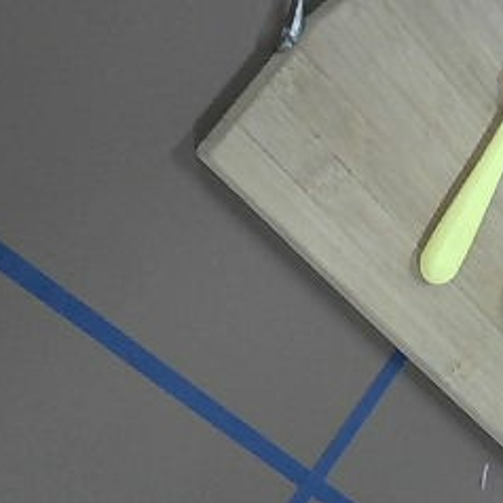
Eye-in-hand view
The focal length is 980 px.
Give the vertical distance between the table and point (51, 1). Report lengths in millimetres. It's 0mm up.
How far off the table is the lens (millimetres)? It's 413mm up.
